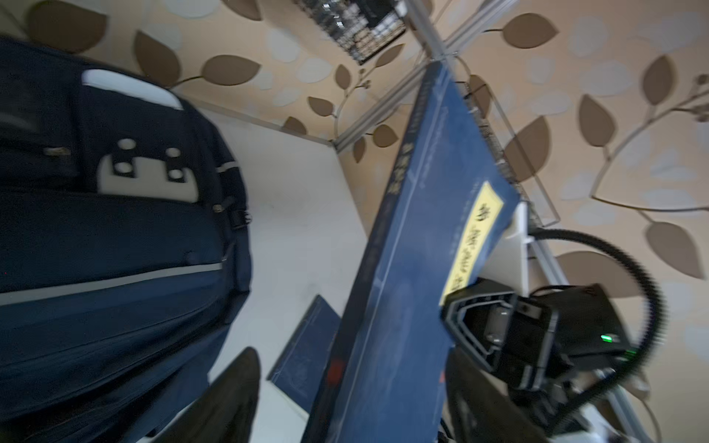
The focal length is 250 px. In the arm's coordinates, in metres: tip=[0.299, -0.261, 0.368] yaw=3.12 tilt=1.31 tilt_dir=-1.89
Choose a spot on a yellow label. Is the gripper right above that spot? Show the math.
Yellow label: pixel (486, 209)
Where the gripper would land: (344, 362)
Gap right in the image ≈ 0.100 m
Gap up in the image ≈ 0.108 m
Image right, in the arm's axes = (cos(yaw), sin(yaw)) = (cos(3.12), sin(3.12)) = (-1.000, 0.022)
Image up, in the arm's axes = (-sin(yaw), cos(yaw)) = (-0.022, -1.000)
Move = gap right * image right + gap up * image up = 0.100 * (-1.000, 0.022) + 0.108 * (-0.022, -1.000) = (-0.102, -0.106) m
New position = tip + move = (0.299, -0.261) + (-0.102, -0.106) = (0.197, -0.367) m
Length of the move = sqrt((-0.102)^2 + (-0.106)^2) = 0.147 m
Lined up (within 0.02 m)? 0.147 >= 0.02, so no
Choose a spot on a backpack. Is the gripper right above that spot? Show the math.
Backpack: pixel (126, 259)
Where the gripper would land: (344, 362)
Gap right in the image ≈ -0.080 m
Gap up in the image ≈ 0.126 m
Image right, in the arm's axes = (cos(yaw), sin(yaw)) = (cos(3.12), sin(3.12)) = (-1.000, 0.022)
Image up, in the arm's axes = (-sin(yaw), cos(yaw)) = (-0.022, -1.000)
Move = gap right * image right + gap up * image up = -0.080 * (-1.000, 0.022) + 0.126 * (-0.022, -1.000) = (0.077, -0.128) m
New position = tip + move = (0.299, -0.261) + (0.077, -0.128) = (0.376, -0.389) m
Length of the move = sqrt(0.077^2 + (-0.128)^2) = 0.149 m
Lined up (within 0.02 m)? 0.149 >= 0.02, so no
